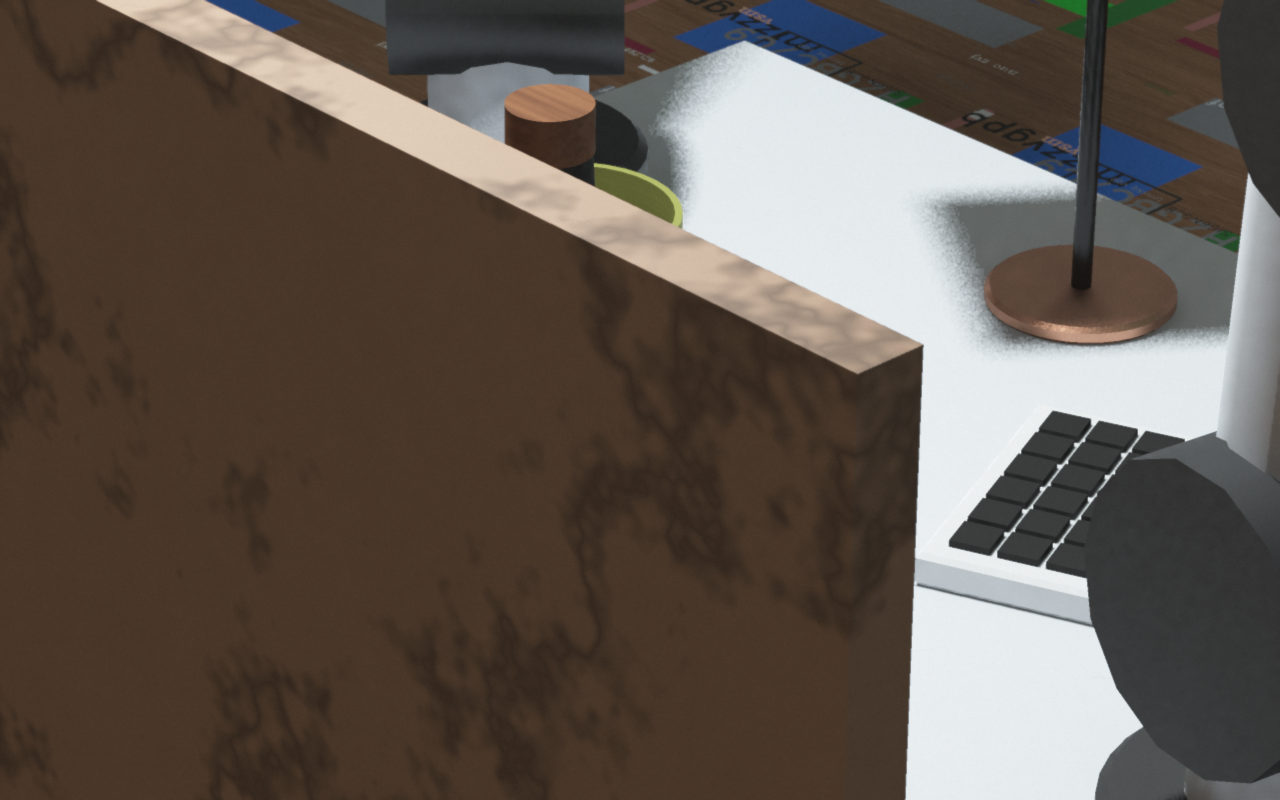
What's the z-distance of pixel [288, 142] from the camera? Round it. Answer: roughly 1.1 m
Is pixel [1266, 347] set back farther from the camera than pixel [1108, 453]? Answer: no
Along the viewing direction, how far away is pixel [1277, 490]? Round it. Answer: roughly 1.3 m
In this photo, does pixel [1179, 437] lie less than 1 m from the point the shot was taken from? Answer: no
